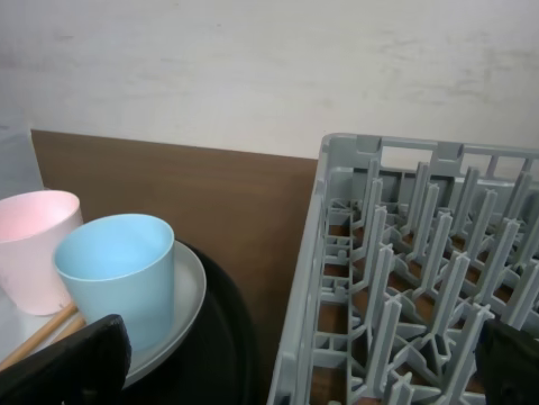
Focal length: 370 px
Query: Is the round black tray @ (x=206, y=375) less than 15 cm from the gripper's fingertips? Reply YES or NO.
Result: NO
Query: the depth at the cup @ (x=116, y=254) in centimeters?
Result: 28.4 cm
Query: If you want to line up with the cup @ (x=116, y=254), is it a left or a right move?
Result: left
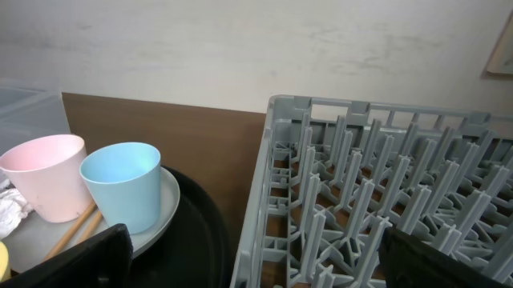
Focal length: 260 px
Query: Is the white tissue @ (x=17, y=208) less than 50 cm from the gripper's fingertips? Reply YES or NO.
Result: YES
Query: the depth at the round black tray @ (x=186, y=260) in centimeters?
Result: 26.9 cm
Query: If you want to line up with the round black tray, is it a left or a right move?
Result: left
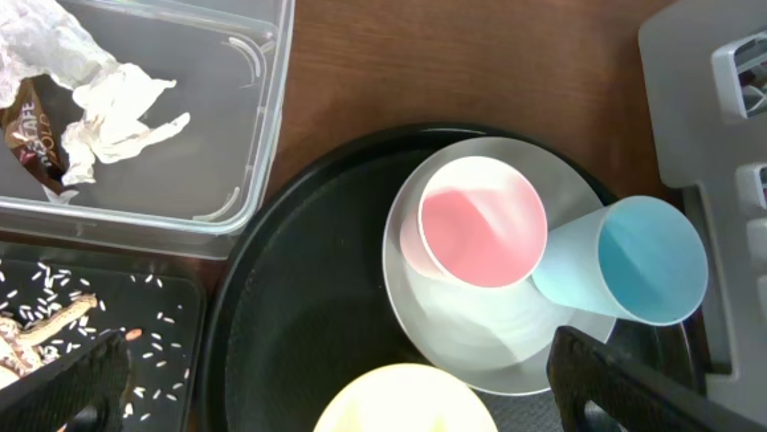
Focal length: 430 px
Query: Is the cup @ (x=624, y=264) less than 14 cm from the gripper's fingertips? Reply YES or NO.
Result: NO
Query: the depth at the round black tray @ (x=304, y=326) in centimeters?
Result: 30.2 cm
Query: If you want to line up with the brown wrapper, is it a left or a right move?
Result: left
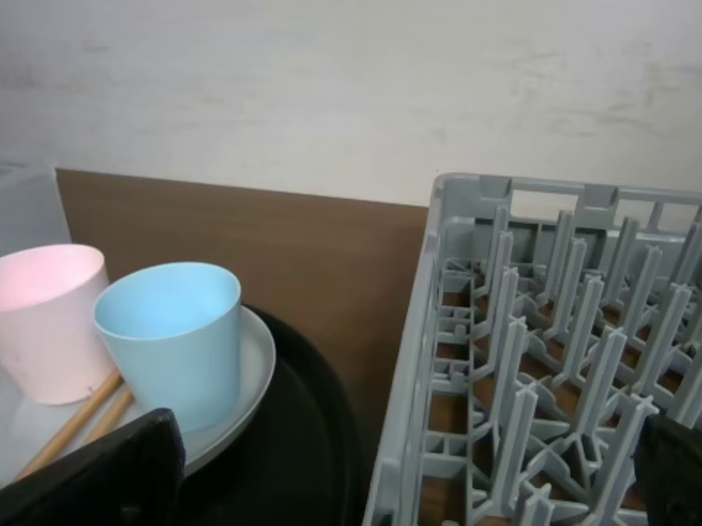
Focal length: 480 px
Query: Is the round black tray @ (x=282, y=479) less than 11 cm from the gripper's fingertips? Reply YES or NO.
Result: NO
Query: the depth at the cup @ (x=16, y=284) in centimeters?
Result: 29.5 cm
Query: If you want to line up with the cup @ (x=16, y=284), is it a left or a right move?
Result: left
